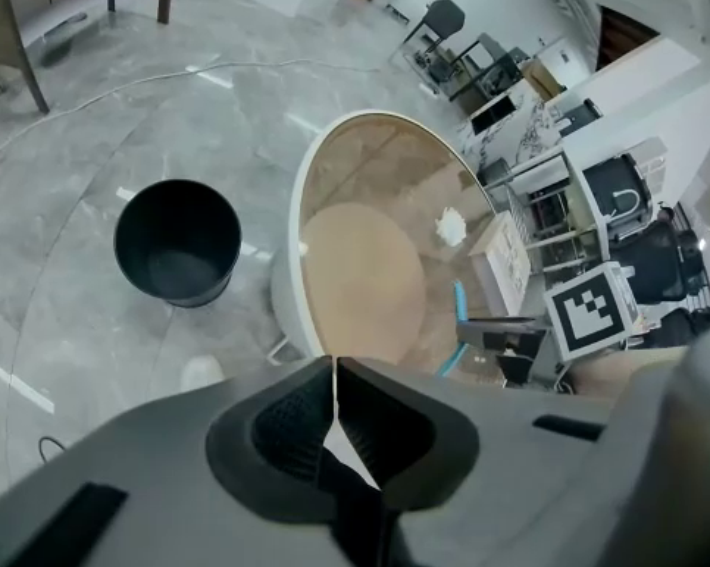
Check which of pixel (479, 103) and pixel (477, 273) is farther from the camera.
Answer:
pixel (479, 103)
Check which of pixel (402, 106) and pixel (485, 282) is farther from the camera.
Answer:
pixel (402, 106)
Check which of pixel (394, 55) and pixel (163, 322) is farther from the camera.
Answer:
pixel (394, 55)
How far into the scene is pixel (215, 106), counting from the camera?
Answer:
53.7cm
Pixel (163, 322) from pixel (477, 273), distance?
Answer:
70.2cm
